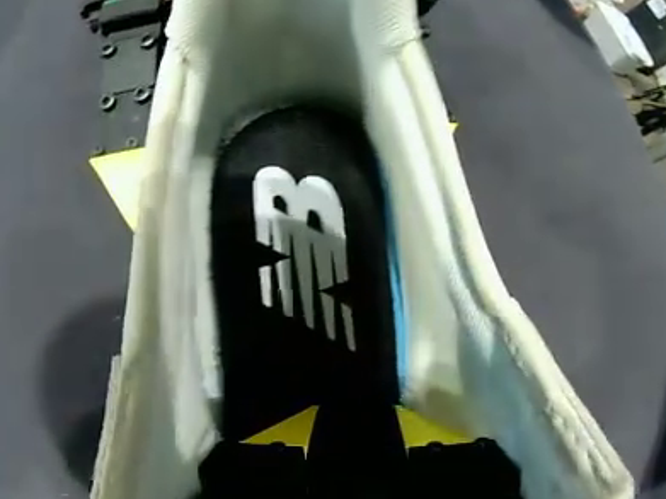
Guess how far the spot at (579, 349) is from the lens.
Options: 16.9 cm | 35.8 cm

16.9 cm

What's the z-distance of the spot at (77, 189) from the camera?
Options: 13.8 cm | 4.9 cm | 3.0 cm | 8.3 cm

13.8 cm

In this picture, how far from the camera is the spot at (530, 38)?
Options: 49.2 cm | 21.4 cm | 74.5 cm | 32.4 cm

21.4 cm

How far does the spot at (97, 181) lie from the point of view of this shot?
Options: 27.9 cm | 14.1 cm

14.1 cm

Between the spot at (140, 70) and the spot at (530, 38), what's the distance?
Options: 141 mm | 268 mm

268 mm

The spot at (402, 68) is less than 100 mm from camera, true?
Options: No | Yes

Yes

